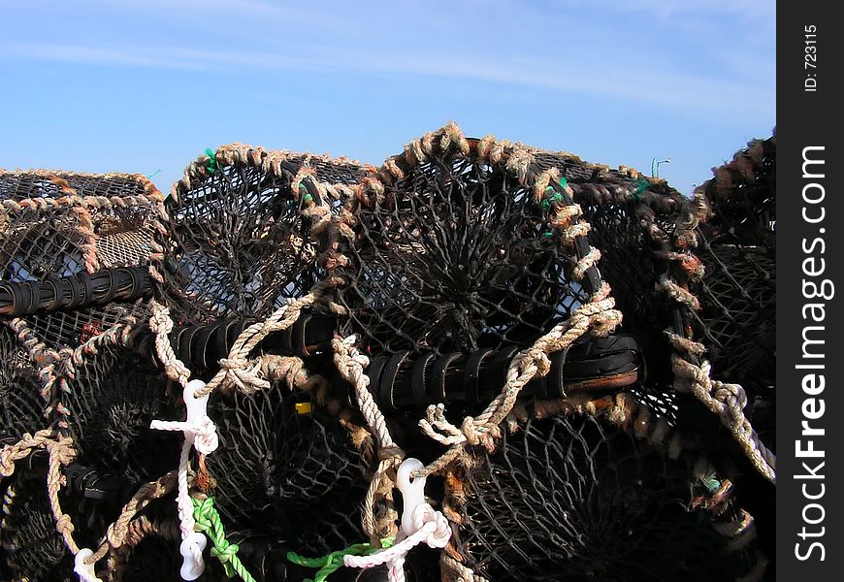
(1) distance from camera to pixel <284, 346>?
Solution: 179 cm
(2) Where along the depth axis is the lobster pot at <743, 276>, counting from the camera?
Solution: 156 cm
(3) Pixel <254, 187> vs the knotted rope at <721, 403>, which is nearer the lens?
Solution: The knotted rope at <721, 403>
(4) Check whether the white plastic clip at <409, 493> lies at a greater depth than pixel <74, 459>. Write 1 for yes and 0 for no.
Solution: 0
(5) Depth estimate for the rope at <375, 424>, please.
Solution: 164 cm
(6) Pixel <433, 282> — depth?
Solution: 170 cm
